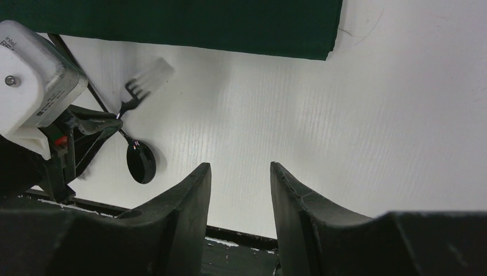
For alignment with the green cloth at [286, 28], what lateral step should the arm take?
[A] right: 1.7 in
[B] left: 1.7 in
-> A
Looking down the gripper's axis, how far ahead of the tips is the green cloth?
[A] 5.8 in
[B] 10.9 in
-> A
